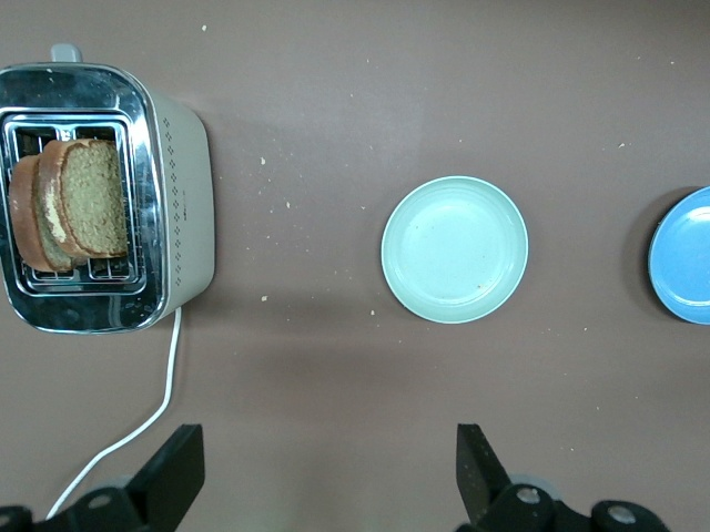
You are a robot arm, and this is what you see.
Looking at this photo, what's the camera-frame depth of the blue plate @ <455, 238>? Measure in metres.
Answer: 0.583 m
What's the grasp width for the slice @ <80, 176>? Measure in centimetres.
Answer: 7.3 cm
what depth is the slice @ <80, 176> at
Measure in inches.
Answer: 14.3 in
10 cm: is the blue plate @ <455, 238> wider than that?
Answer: yes
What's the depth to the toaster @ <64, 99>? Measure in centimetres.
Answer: 37.1 cm
